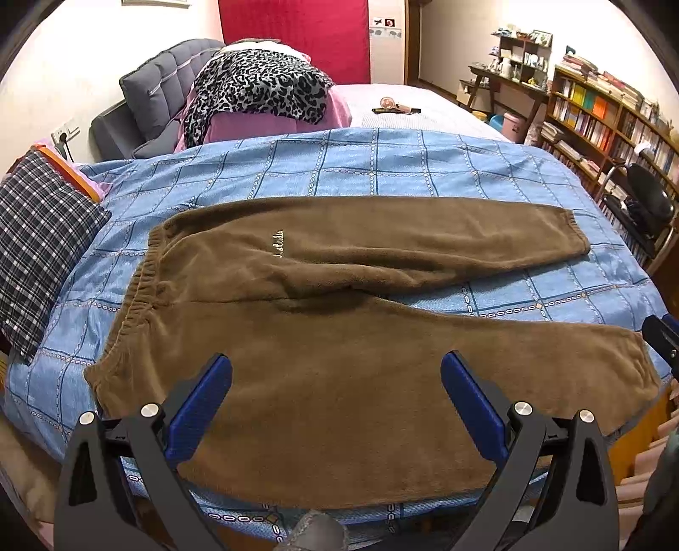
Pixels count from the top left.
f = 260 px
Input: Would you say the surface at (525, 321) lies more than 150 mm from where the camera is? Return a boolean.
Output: true
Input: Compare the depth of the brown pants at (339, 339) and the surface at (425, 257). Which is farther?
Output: surface at (425, 257)
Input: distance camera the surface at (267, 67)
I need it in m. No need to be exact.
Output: 0.84
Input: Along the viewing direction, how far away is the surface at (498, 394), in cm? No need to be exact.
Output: 7
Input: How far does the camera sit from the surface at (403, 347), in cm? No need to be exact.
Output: 29
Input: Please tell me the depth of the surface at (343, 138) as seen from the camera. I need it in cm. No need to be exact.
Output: 61
